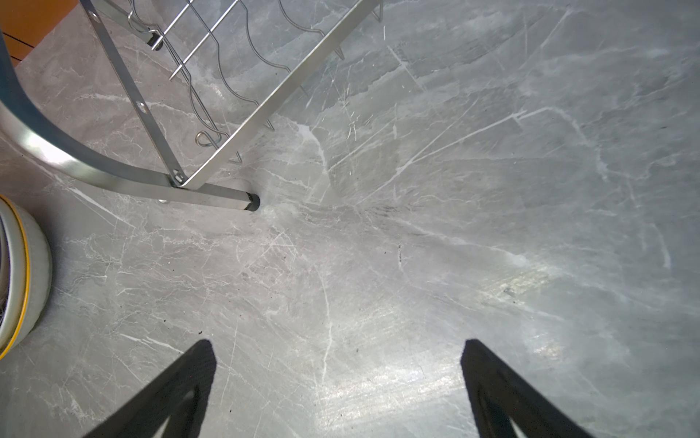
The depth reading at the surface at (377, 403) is 20 cm.
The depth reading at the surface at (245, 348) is 23 cm.
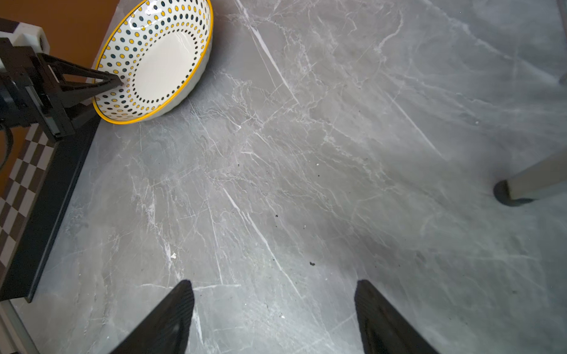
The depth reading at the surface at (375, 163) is 17 cm.
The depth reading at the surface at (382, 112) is 18 cm.
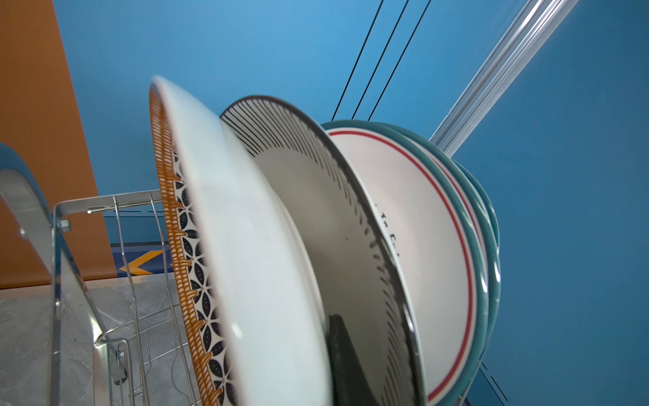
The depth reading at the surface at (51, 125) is 26 cm.
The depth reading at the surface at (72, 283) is 18 cm.
